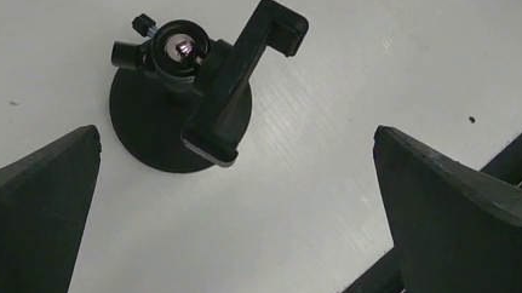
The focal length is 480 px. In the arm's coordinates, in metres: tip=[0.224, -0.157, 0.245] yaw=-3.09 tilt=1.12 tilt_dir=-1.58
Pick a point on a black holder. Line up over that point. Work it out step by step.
Black holder: pixel (194, 122)
Going straight down, the gripper lands at: (223, 149)
Offset right in the picture ~ -0.012 m
Offset up in the picture ~ 0.011 m
Picture right, in the arm's axes = (cos(yaw), sin(yaw)) = (cos(-3.09), sin(-3.09)) = (-0.999, -0.052)
Picture up, in the arm's axes = (-sin(yaw), cos(yaw)) = (0.052, -0.999)
Move = offset right * picture right + offset up * picture up = -0.012 * (-0.999, -0.052) + 0.011 * (0.052, -0.999) = (0.013, -0.010) m
Goal = tip + move = (0.224, -0.157) + (0.013, -0.010) = (0.237, -0.167) m
Distance to move = sqrt(0.013**2 + (-0.010)**2) = 0.016 m
Lined up to begin with (within 0.02 m)? 0.016 < 0.02, so yes
